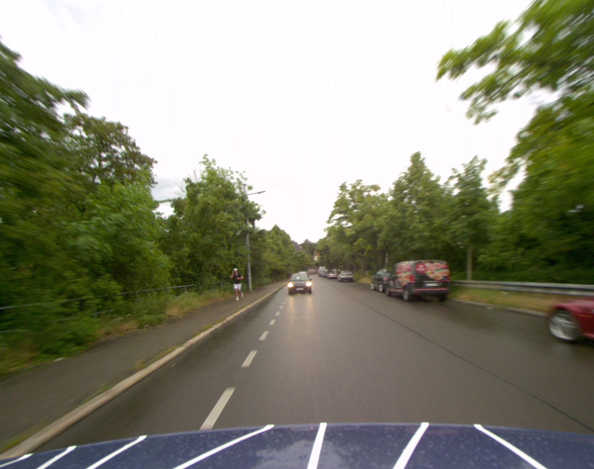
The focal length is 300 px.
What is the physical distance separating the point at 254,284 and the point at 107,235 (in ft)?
72.9

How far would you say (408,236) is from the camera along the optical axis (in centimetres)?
1940

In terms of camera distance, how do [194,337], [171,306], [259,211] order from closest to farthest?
[194,337], [171,306], [259,211]

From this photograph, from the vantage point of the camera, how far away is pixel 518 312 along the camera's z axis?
856cm

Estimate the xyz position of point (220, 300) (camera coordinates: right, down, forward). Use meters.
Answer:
(-4.25, 3.81, 17.26)

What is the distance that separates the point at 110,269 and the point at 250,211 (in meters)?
15.0

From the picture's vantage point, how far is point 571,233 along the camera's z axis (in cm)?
1332

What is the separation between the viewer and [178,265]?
14.1 metres

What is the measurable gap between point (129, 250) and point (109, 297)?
2739 mm

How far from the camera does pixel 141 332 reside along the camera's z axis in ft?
29.6

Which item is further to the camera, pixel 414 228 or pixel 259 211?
pixel 259 211

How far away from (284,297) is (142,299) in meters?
9.42

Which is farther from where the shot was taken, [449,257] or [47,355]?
[449,257]

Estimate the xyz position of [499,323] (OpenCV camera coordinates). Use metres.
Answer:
(7.20, 3.11, 9.73)

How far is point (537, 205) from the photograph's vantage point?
352 inches

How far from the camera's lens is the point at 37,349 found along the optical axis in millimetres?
5997

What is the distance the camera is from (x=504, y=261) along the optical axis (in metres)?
15.4

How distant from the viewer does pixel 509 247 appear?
15.6 m

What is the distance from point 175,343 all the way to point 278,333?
255cm

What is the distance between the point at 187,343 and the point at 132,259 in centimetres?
368

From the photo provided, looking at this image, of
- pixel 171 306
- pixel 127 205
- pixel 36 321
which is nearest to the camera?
pixel 36 321

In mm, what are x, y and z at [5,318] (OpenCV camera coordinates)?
(-5945, 1777, 6610)
